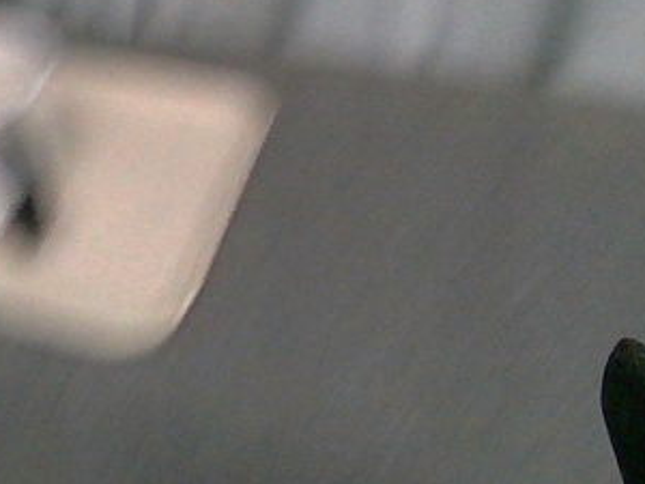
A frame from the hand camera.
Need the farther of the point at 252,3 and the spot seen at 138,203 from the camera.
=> My answer is the point at 252,3.
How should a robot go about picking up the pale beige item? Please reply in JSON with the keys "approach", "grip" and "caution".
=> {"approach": "move in slowly and get a sharper view first", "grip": "hold it gently by a free edge", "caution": "avoid disturbing whatever is at its left side"}
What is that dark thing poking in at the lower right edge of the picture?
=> Probably a gripper fingertip
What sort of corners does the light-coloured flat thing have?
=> Rounded corners
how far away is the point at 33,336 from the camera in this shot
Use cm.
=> About 34.7 centimeters.
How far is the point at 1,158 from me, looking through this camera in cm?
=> Close to 37.6 centimeters.
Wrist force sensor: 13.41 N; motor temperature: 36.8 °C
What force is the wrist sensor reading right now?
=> 13.41 N
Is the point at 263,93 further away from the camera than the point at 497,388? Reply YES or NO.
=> YES
